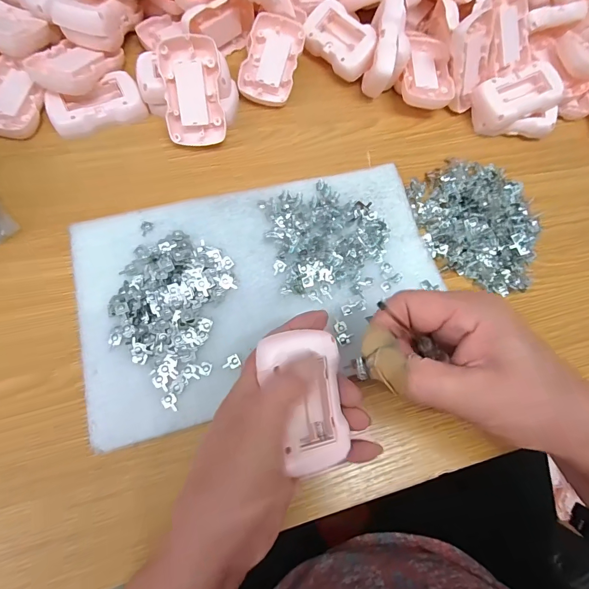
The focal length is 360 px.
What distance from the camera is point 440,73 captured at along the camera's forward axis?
395 millimetres

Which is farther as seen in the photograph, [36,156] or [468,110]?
[468,110]

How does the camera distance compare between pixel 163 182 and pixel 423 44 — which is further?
pixel 423 44

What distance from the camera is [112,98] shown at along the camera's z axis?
0.34 metres

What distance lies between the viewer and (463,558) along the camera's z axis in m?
0.35

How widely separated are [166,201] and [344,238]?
177 millimetres

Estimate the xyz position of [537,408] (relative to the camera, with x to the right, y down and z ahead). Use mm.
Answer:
(124, 58, 182)

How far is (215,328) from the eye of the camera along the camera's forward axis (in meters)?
0.28

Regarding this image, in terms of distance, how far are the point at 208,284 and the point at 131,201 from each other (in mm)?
126

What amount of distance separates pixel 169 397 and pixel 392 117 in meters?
0.37

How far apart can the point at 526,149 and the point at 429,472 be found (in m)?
0.38

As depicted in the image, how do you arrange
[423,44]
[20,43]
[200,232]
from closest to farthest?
1. [200,232]
2. [20,43]
3. [423,44]

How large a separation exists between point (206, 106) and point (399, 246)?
8.83 inches

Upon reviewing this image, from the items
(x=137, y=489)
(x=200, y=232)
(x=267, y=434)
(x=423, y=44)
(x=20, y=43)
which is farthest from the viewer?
(x=423, y=44)

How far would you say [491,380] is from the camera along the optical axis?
0.18 m

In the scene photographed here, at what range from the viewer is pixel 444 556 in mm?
349

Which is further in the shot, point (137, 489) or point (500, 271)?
point (500, 271)

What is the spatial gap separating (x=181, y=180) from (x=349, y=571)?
0.39m

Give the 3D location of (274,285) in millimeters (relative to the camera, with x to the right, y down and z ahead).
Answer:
(-17, -7, 303)

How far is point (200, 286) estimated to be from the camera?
11.39 inches

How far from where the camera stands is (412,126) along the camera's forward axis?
395 millimetres

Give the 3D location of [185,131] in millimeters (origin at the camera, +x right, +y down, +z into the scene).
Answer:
(-106, -158, 344)

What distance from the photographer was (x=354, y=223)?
327 mm
